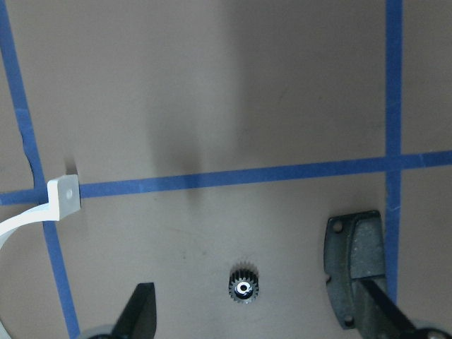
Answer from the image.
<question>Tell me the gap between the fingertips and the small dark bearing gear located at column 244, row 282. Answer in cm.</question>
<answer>8.2</answer>
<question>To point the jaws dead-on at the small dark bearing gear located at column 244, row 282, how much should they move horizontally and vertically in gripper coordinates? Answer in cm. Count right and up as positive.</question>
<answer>[-0.1, -3.2]</answer>
